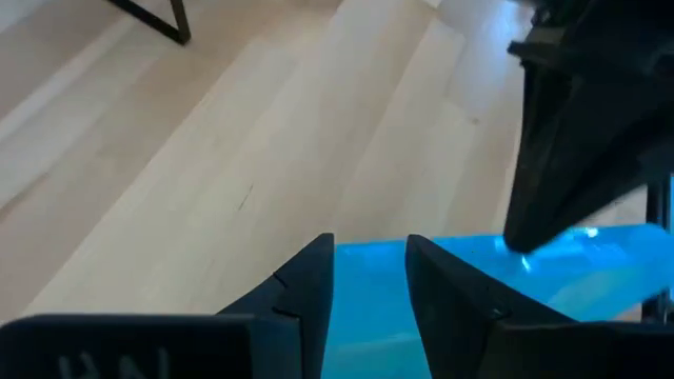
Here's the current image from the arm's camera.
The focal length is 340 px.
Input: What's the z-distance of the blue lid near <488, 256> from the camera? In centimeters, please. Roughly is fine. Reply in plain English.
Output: Somewhere near 13 cm.
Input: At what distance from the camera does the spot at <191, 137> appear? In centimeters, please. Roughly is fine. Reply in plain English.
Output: Approximately 27 cm.
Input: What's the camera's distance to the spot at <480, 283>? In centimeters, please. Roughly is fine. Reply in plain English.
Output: The spot at <480, 283> sits about 7 cm away.
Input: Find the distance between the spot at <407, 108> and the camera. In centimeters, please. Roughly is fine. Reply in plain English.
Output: Close to 34 cm.
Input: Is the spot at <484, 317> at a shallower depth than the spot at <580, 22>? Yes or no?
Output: yes
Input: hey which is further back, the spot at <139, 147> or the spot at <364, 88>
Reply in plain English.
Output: the spot at <364, 88>
